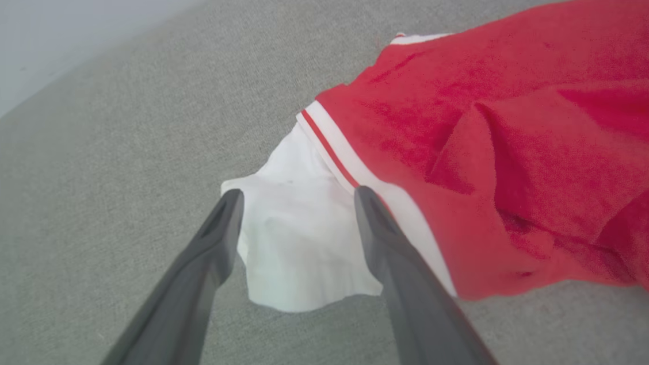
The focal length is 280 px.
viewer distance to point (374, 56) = 200 millimetres
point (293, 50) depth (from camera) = 216 millimetres
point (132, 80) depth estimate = 239 millimetres
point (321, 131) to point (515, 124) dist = 101 millimetres
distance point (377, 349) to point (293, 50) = 208 millimetres
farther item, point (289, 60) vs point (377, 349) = point (289, 60)
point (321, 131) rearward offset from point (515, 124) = 51 millimetres
